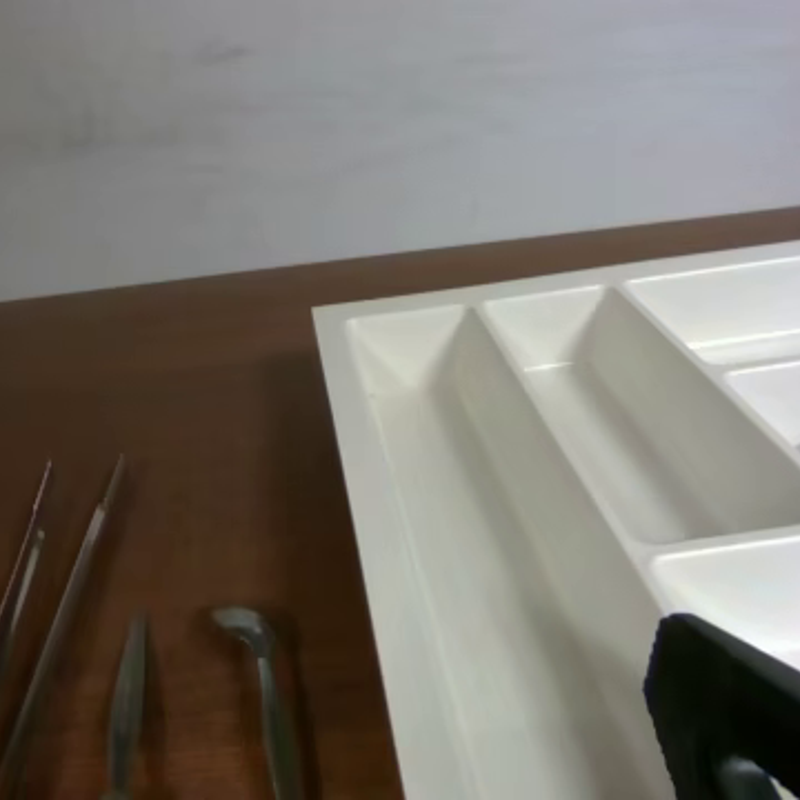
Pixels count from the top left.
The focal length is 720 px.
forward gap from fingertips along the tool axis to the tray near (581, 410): 288 millimetres.
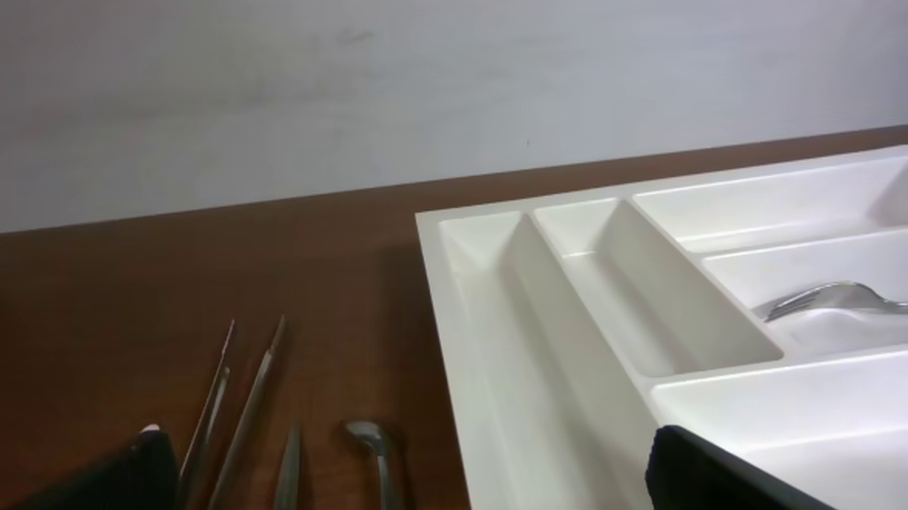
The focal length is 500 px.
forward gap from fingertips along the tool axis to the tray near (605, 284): 288 millimetres.
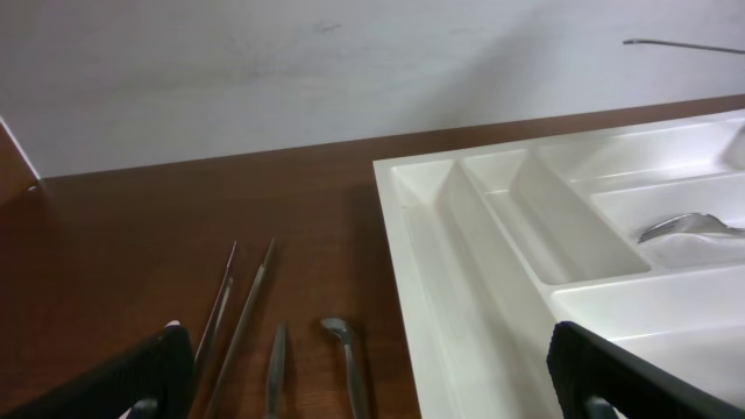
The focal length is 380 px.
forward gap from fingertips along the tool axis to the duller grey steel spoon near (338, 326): 158 millimetres.
